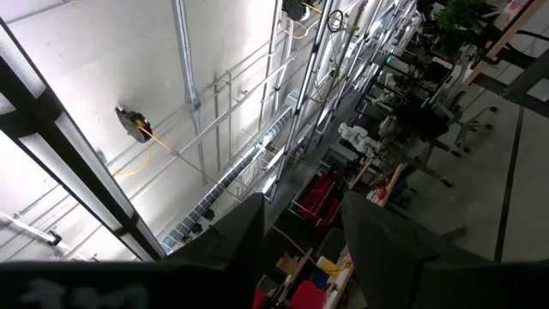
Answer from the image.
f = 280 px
From the lens, the spot at (470, 80) is about 2.06 m away.
The spot at (184, 114) sits 3.27 m from the camera.
The z-distance from the camera to the spot at (258, 64) is 4.14 m.
In the comparison between the spot at (104, 179) and the spot at (276, 167), the closer to the camera is the spot at (104, 179).
From the lens, the spot at (159, 123) is about 2.97 m away.
The range from the camera to the spot at (61, 60) is 1.81 m.
A straight line from the spot at (104, 179) to the spot at (184, 114) would be 1.85 m long.
